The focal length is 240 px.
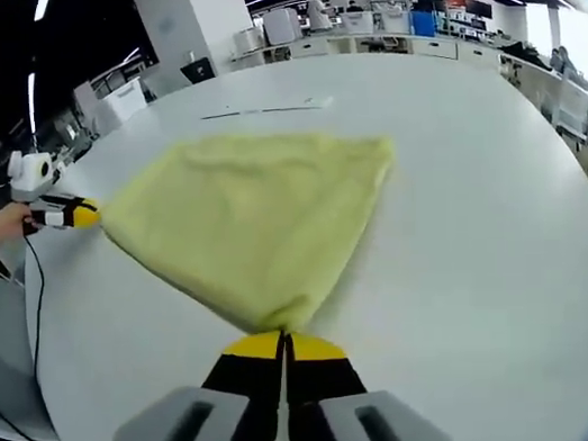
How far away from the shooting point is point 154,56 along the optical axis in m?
2.169

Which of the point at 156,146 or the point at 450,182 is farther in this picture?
the point at 156,146

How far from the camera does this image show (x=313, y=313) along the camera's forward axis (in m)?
0.127

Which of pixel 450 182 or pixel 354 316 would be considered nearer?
pixel 354 316

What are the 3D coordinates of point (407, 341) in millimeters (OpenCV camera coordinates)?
(63, 66, 107)

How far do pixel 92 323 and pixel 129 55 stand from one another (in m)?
6.988

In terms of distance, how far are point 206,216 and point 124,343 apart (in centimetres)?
13.7

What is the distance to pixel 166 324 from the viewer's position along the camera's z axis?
0.143 m

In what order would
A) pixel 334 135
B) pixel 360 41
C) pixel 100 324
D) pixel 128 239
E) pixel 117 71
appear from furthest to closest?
1. pixel 117 71
2. pixel 360 41
3. pixel 334 135
4. pixel 128 239
5. pixel 100 324

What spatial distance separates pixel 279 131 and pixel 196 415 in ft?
1.073

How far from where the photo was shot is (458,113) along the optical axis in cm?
26.8

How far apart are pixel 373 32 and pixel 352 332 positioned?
2306mm

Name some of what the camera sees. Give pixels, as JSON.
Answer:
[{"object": "white pillar", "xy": [195, 11]}]

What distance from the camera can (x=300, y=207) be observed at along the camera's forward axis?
7.30 inches

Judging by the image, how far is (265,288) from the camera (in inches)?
5.46

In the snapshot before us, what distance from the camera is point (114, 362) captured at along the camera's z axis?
122mm

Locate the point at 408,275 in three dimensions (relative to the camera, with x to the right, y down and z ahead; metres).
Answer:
(0.072, 0.034, 0.134)

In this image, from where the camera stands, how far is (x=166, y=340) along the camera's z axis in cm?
13.4
